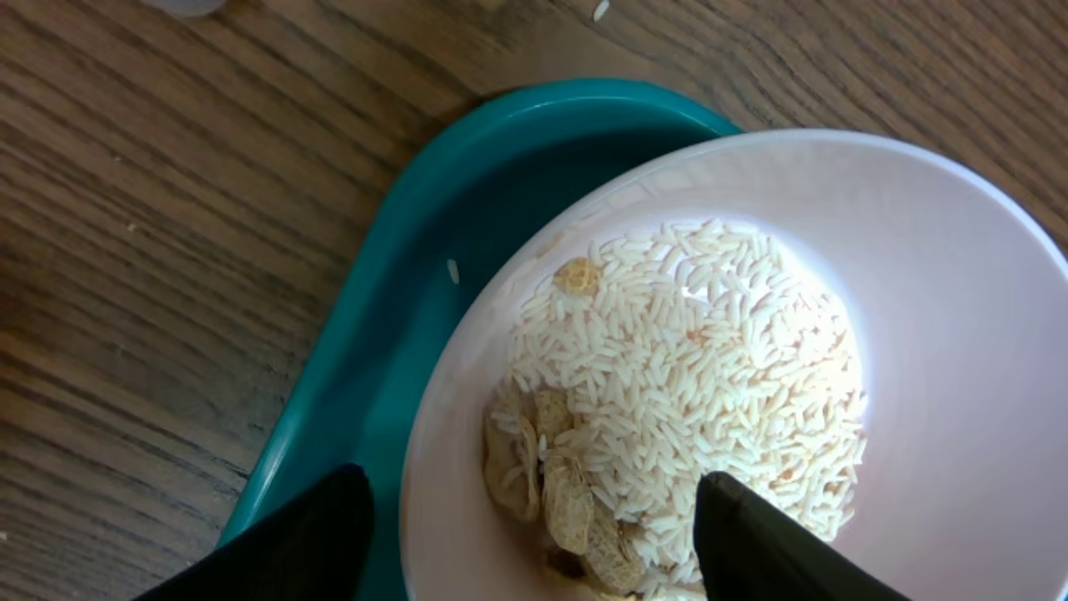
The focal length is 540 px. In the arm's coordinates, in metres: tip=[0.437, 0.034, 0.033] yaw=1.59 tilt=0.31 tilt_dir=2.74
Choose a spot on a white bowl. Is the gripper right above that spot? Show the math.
White bowl: at (973, 384)
Going straight down, the gripper lands at: (517, 437)
Offset right in the picture ~ 0.089 m
Offset up in the picture ~ 0.015 m
Picture right, in the arm's axes = (cos(yaw), sin(yaw)) = (cos(1.59), sin(1.59)) = (-0.019, 1.000)
Picture up, in the arm's axes = (-sin(yaw), cos(yaw)) = (-1.000, -0.019)
Move = offset right * picture right + offset up * picture up = 0.089 * (-0.019, 1.000) + 0.015 * (-1.000, -0.019) = (-0.017, 0.089) m
Goal = tip + move = (0.437, 0.034) + (-0.017, 0.089) = (0.420, 0.123) m
Length of the move = sqrt((-0.017)**2 + 0.089**2) = 0.091 m
Lined up (within 0.02 m)? 0.091 >= 0.02, so no
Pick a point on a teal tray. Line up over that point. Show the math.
Teal tray: at (561, 134)
Going straight down, the gripper lands at: (517, 437)
Offset right in the picture ~ 0.008 m
Offset up in the picture ~ 0.064 m
Picture right, in the arm's axes = (cos(yaw), sin(yaw)) = (cos(1.59), sin(1.59)) = (-0.019, 1.000)
Picture up, in the arm's axes = (-sin(yaw), cos(yaw)) = (-1.000, -0.019)
Move = offset right * picture right + offset up * picture up = 0.008 * (-0.019, 1.000) + 0.064 * (-1.000, -0.019) = (-0.064, 0.007) m
Goal = tip + move = (0.437, 0.034) + (-0.064, 0.007) = (0.373, 0.041) m
Length of the move = sqrt((-0.064)**2 + 0.007**2) = 0.064 m
Lined up before the move (within 0.02 m)? 0.064 >= 0.02, so no
